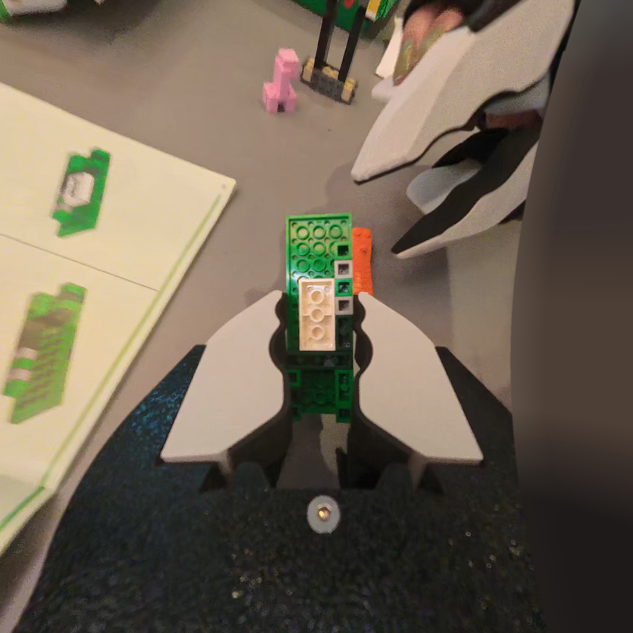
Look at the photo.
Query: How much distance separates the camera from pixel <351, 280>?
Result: In this image, the depth of pixel <351, 280> is roughly 5.0 inches.
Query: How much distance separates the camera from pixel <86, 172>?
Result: In this image, the depth of pixel <86, 172> is roughly 7.3 inches.
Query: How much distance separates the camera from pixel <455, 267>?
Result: In this image, the depth of pixel <455, 267> is roughly 9.2 inches.
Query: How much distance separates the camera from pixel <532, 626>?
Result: In this image, the depth of pixel <532, 626> is roughly 1.5 inches.
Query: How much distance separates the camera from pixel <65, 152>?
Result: In this image, the depth of pixel <65, 152> is roughly 7.4 inches.
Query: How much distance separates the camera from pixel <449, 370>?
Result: In this image, the depth of pixel <449, 370> is roughly 3.3 inches.
